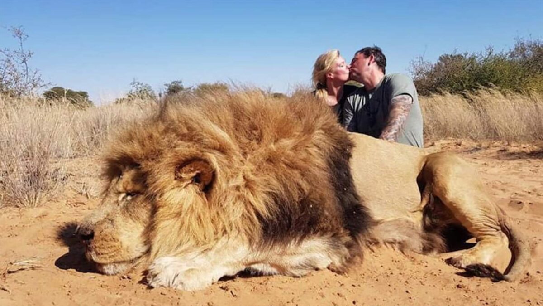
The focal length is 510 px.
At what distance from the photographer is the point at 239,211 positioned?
298 centimetres

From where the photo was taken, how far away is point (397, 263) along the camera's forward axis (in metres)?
3.55

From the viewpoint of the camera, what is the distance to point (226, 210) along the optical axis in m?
2.97

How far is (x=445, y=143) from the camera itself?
40.5 ft

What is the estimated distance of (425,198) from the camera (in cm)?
399

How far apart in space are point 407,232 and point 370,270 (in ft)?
2.09

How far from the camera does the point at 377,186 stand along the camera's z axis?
3.84 metres

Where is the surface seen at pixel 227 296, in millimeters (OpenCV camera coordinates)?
(-242, 792, 2814)

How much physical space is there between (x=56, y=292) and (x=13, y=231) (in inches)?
64.5

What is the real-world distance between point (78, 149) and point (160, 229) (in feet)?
17.4

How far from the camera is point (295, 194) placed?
3.07 m

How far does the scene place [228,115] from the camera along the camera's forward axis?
3.15m

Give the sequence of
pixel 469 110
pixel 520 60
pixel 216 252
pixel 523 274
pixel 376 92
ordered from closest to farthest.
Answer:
pixel 216 252, pixel 523 274, pixel 376 92, pixel 469 110, pixel 520 60

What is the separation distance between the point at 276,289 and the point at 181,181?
828 millimetres

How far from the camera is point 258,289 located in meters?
2.91

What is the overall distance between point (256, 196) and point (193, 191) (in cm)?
37

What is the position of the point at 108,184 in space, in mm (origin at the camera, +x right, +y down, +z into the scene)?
(-1024, 196, 3195)

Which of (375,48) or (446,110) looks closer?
(375,48)

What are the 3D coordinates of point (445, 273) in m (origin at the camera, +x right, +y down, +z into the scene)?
(1.18, 0.81, 3.44)

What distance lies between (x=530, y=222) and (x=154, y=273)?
3625mm

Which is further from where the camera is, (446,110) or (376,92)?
(446,110)

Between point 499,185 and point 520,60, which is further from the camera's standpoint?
point 520,60

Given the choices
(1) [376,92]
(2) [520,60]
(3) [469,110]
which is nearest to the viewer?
(1) [376,92]
